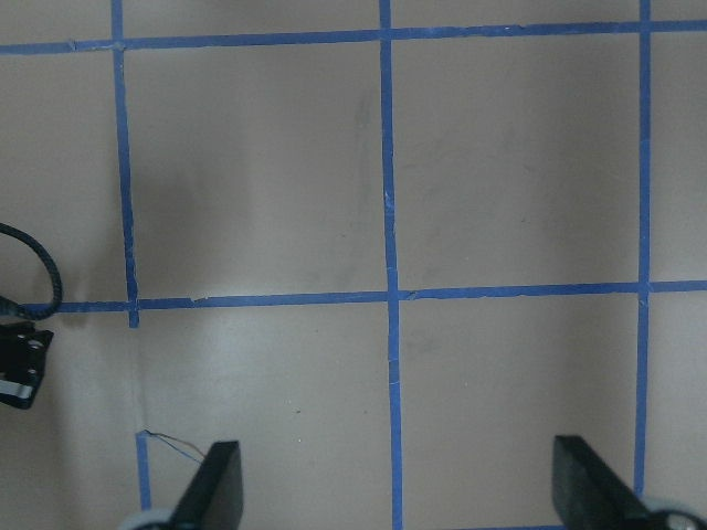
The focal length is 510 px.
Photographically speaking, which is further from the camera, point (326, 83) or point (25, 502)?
point (25, 502)

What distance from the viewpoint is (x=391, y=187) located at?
0.479 metres

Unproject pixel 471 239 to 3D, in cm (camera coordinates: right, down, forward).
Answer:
(10.9, -2.5, 48.4)

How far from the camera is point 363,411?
0.498 metres

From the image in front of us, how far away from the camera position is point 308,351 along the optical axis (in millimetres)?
492

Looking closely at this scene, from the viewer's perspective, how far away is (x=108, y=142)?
473 mm

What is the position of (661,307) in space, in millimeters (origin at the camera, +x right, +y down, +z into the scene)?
(292, 41, 491)

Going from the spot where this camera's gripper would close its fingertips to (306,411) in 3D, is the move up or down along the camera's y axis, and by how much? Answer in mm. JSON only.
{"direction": "down", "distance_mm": 84}

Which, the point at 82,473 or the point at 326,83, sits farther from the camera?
the point at 82,473

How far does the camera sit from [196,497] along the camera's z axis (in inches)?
4.55

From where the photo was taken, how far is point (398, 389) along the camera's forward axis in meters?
0.497

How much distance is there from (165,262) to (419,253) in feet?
0.785

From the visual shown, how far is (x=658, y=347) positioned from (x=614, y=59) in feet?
0.903

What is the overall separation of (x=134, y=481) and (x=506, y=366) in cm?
38.0

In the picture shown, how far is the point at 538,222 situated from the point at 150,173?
14.35 inches

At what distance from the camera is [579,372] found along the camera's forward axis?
0.496 meters

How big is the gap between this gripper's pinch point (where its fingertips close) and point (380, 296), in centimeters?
33.0

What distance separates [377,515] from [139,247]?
34.7cm

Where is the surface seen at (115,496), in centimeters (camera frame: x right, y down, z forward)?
(-23.7, 22.8, 50.4)

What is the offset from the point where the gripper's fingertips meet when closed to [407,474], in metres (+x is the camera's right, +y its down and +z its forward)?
(0.039, 0.148, 0.344)

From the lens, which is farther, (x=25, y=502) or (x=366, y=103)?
(x=25, y=502)

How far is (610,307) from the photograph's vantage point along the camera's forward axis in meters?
0.491

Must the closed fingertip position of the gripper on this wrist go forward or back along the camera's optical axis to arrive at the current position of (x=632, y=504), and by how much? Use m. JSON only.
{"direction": "back", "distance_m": 0.050}

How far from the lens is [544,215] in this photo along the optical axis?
482mm

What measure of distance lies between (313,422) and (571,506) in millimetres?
390
